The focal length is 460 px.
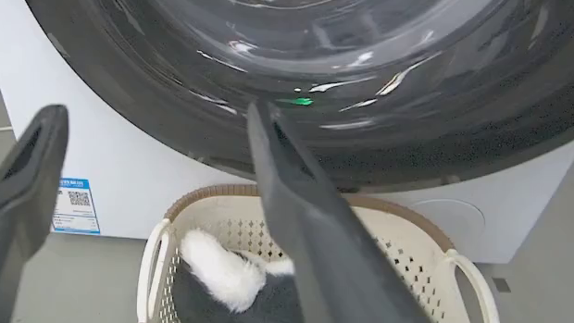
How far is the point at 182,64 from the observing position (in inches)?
15.39

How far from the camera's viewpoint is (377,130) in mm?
419

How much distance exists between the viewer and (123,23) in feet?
1.17

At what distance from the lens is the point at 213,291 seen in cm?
46.3

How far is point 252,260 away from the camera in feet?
1.71

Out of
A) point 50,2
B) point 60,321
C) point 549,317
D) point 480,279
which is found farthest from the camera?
point 549,317

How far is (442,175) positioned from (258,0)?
8.61 inches

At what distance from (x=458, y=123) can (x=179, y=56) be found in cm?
23.8

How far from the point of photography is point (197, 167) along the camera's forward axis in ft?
1.68

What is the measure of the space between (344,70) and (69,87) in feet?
0.88

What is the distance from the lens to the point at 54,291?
56.0 cm

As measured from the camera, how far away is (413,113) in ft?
1.35

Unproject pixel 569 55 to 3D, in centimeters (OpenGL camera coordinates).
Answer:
(20.4, 7.9, -37.7)

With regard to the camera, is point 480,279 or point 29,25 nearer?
point 29,25

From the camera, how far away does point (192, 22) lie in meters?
0.41

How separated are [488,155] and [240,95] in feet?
0.68

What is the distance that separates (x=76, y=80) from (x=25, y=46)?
0.06 metres

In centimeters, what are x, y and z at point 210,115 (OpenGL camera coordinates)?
(-6.9, 4.1, -41.4)

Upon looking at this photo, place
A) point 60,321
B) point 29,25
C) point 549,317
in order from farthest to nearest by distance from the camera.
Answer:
point 549,317 → point 60,321 → point 29,25

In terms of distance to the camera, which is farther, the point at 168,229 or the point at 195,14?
the point at 168,229

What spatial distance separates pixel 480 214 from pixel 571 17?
10.64 inches

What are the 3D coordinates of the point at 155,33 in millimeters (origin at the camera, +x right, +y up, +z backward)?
(-113, 110, -374)

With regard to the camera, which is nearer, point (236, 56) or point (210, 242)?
point (236, 56)
